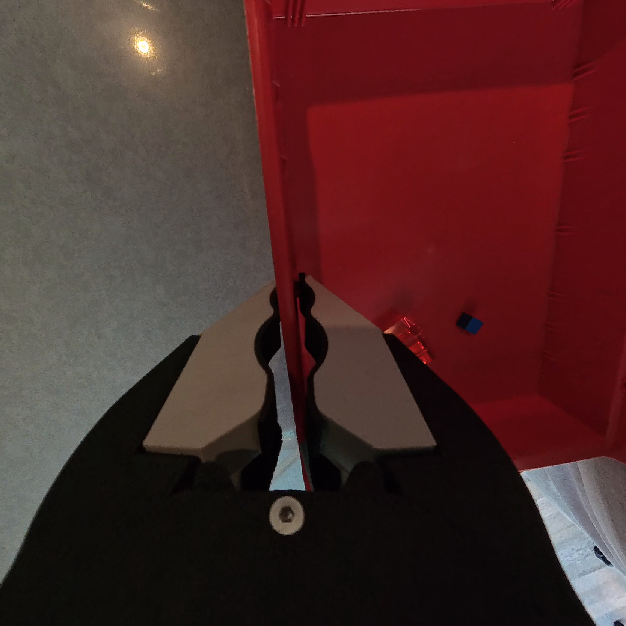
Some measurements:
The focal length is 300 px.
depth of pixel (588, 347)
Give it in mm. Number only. 215
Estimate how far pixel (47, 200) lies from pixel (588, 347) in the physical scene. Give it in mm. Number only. 352
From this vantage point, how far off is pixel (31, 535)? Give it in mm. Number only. 50
